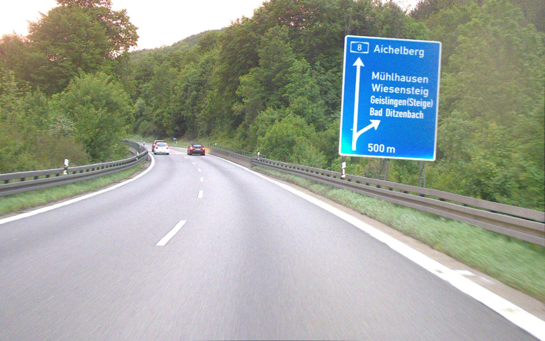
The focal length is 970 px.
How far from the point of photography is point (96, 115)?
59106 mm

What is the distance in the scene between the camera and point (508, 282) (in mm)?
12186

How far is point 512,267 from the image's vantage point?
41.7ft

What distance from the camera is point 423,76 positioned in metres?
45.1

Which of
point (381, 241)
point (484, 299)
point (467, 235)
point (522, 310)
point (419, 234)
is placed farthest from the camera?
point (419, 234)

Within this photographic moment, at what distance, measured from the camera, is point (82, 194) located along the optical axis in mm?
34186

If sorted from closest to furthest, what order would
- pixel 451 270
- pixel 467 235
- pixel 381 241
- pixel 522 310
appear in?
1. pixel 522 310
2. pixel 451 270
3. pixel 467 235
4. pixel 381 241

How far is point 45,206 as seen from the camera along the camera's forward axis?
2774 cm

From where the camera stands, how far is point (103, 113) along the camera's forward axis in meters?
59.0

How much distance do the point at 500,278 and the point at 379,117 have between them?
32.6 m

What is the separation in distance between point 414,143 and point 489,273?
3220 centimetres

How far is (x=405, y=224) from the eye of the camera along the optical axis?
20.8 metres

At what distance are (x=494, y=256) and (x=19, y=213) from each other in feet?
46.3

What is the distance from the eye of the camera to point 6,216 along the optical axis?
76.5ft

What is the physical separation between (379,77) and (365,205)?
17.9 m

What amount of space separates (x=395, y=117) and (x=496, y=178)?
5.75 meters

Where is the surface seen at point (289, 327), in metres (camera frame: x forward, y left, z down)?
(8.68, -0.16, 1.42)

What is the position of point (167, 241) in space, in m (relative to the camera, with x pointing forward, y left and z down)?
(16.90, 1.80, 1.29)

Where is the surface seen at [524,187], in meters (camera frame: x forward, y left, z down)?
(36.23, -9.44, 0.77)

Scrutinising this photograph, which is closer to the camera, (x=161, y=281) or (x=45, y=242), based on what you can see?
(x=161, y=281)

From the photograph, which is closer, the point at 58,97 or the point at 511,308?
the point at 511,308

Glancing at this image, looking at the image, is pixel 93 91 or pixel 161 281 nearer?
pixel 161 281

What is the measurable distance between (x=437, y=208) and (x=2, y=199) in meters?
11.1
